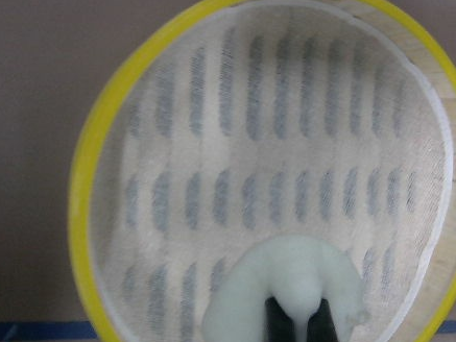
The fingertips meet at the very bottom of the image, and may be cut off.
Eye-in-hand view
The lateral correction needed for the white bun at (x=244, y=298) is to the left.
